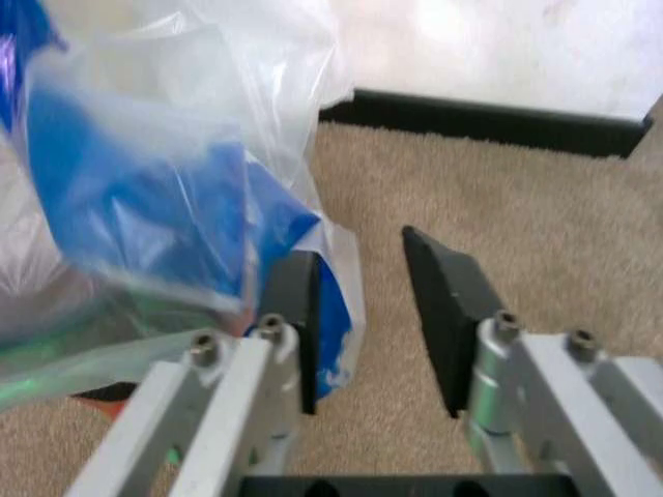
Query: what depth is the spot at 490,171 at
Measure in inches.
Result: roughly 19.5 in
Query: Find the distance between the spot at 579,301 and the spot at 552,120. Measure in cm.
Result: roughly 20.3 cm
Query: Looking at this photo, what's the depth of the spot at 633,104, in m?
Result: roughly 0.455 m
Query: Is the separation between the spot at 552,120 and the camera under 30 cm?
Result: no
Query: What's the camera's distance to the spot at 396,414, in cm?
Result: roughly 35.0 cm
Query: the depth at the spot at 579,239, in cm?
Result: roughly 44.7 cm
